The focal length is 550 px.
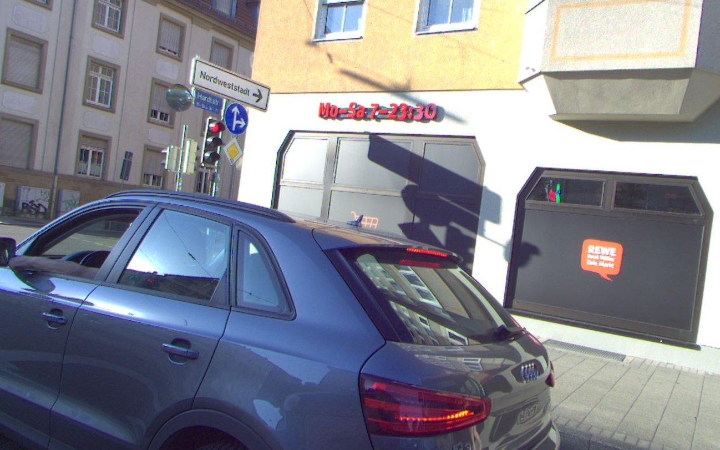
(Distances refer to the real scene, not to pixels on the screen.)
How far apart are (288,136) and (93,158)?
1919 centimetres

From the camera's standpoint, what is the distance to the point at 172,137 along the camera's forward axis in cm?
3049

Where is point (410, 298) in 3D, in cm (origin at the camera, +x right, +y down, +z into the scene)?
(27, 37, 286)

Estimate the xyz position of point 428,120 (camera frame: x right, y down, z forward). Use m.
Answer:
(1.32, -1.92, 10.39)

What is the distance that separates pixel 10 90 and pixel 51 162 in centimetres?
319

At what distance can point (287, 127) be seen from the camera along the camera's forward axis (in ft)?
40.6

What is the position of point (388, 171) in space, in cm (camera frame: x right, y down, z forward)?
(59, -102, 1086)

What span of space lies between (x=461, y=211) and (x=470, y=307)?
24.8 ft

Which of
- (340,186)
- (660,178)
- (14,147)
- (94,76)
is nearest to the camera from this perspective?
(660,178)

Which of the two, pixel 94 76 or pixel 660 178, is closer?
pixel 660 178

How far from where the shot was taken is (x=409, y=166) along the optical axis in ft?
34.8

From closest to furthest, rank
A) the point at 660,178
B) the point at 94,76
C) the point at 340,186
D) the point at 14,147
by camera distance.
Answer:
the point at 660,178, the point at 340,186, the point at 14,147, the point at 94,76

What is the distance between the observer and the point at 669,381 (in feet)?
22.3

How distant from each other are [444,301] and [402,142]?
8.28 meters

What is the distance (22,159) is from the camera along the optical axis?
983 inches

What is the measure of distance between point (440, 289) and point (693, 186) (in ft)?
23.3

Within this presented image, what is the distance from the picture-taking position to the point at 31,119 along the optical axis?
81.9 ft

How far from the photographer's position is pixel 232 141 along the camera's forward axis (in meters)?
10.7

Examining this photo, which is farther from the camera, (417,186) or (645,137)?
(417,186)

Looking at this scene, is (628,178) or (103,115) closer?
(628,178)

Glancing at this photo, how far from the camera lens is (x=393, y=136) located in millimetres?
10864

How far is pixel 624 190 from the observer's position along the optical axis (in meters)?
9.02

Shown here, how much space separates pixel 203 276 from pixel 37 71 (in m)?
26.7
